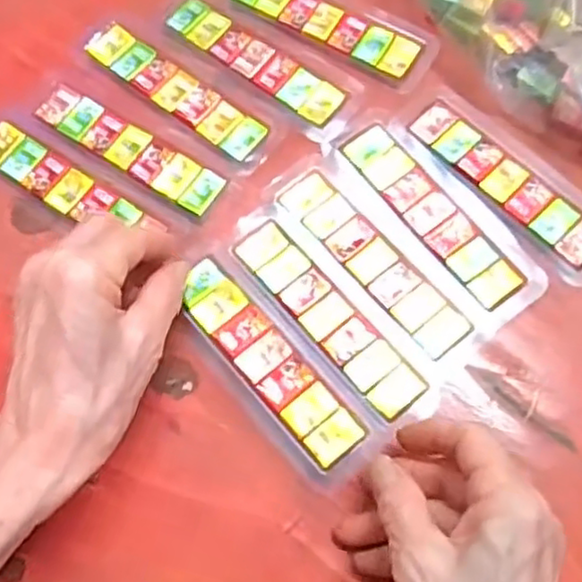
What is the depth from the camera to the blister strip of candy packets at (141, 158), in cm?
38.2
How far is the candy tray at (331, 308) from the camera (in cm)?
34.5
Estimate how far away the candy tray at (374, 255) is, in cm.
35.7
